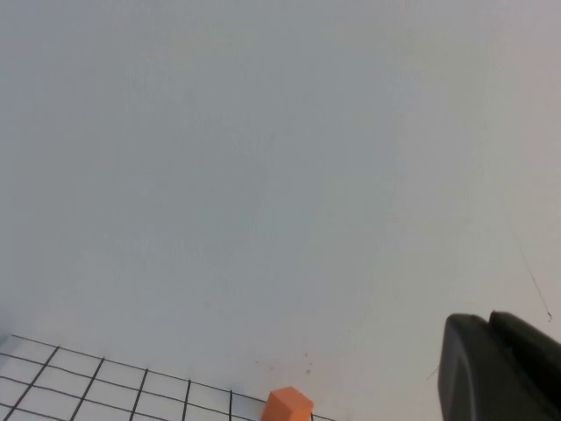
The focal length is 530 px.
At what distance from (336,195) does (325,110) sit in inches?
3.39

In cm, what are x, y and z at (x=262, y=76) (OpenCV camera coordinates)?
(-1.8, -12.9, 49.4)

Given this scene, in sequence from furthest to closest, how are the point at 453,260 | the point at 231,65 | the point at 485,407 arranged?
the point at 453,260
the point at 231,65
the point at 485,407

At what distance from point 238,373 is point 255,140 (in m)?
0.262

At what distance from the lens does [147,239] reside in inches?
21.09

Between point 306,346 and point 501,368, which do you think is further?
point 306,346

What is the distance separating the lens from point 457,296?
22.93 inches

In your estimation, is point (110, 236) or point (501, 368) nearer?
point (501, 368)

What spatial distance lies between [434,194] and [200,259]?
0.249 m

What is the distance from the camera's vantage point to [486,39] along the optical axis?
0.503 meters

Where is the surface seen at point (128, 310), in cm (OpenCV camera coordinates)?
(-16.1, 9.9, 56.1)

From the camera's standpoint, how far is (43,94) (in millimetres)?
485

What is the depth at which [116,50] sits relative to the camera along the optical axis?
0.478 meters

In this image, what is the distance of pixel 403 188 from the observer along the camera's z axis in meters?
0.541

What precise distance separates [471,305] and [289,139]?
0.273 meters

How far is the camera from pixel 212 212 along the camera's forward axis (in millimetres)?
533

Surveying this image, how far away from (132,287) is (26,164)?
15.6cm

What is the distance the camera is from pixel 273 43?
1.596ft

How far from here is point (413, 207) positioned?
549 mm

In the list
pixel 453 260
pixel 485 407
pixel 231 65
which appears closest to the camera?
pixel 485 407

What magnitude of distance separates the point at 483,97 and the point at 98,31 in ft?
1.187

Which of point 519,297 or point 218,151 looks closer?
point 218,151

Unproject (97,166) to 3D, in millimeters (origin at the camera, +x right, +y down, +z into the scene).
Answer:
(-175, -47, 509)
